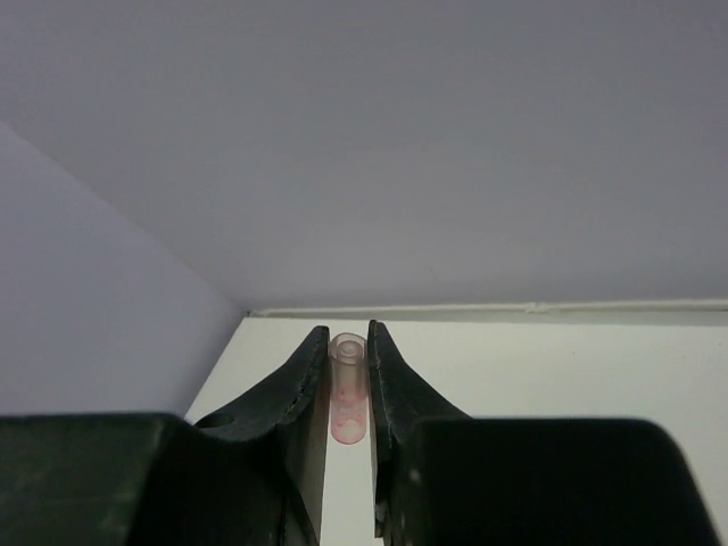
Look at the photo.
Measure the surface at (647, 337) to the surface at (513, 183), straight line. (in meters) 0.213
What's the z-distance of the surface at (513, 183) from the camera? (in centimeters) 39.3
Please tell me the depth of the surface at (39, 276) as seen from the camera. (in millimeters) 687
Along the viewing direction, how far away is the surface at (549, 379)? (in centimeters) 47.4
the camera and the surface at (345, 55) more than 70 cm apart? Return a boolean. False
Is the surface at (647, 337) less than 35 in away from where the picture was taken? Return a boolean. True
